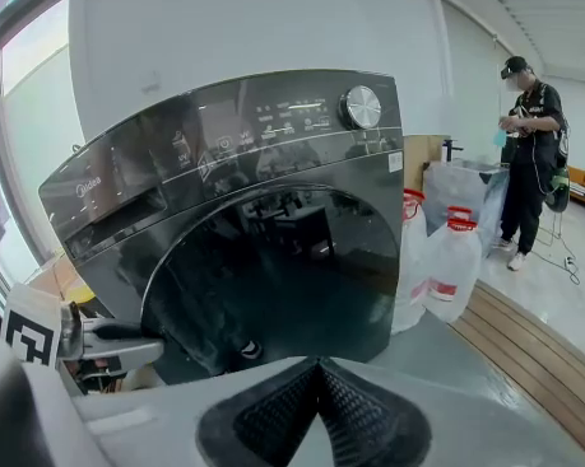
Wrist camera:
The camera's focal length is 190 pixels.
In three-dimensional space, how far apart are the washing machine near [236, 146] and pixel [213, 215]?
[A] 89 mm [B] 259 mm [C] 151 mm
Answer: [A]
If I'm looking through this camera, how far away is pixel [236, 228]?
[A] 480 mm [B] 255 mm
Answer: [B]
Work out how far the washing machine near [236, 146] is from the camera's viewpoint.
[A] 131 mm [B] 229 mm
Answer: [B]
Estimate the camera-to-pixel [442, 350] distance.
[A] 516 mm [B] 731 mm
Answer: [A]
